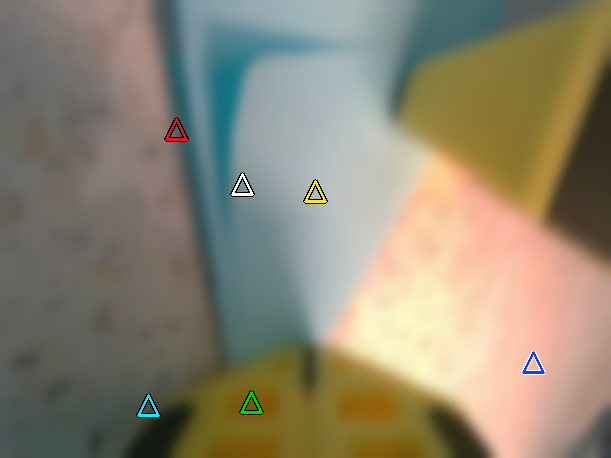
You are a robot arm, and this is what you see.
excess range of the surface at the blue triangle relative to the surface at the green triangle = 6 inches
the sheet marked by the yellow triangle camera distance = 3 inches
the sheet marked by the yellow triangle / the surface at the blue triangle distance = 8 inches
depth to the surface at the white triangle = 3 inches
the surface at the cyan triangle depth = 3 inches
